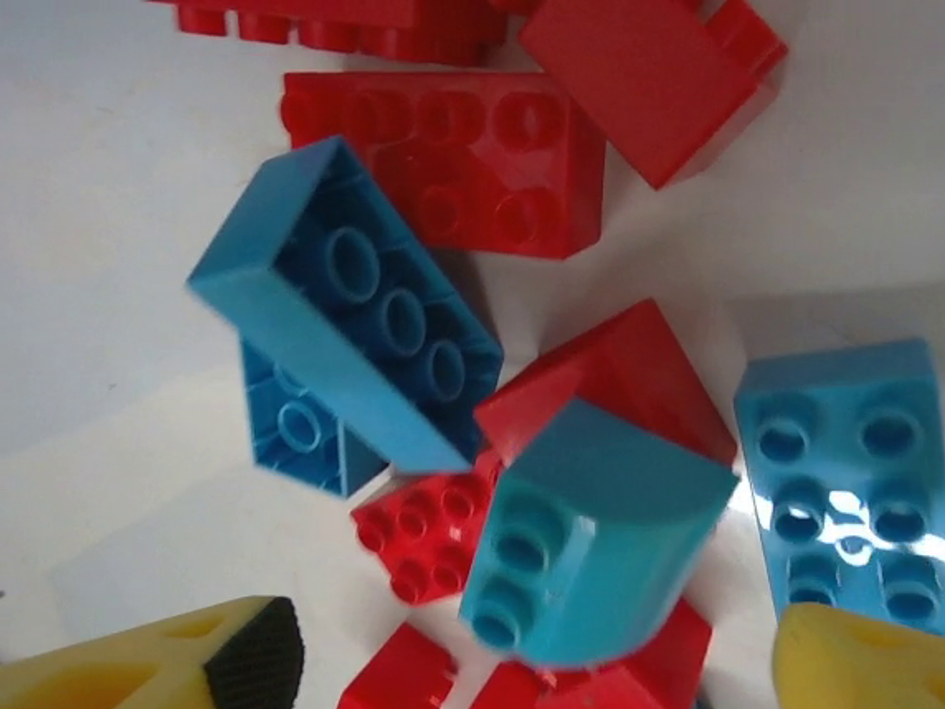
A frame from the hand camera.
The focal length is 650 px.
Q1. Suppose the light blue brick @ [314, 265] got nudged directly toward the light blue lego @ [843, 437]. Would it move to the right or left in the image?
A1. right

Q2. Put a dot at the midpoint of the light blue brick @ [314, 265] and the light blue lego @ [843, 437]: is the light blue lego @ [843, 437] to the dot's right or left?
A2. right

